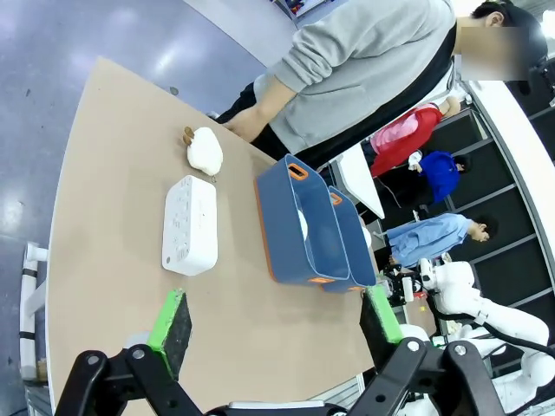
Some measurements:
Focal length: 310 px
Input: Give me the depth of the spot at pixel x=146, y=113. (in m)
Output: The camera is 0.49 m from the spot at pixel x=146, y=113.
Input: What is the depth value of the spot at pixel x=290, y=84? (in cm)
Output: That's 67 cm.
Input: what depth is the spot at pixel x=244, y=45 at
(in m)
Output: Its depth is about 3.14 m.
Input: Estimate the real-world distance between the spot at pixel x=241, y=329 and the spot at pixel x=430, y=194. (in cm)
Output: ~338 cm
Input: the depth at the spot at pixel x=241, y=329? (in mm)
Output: It's 491 mm away.
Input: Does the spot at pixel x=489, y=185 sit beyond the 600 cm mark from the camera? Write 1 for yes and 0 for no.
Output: 0
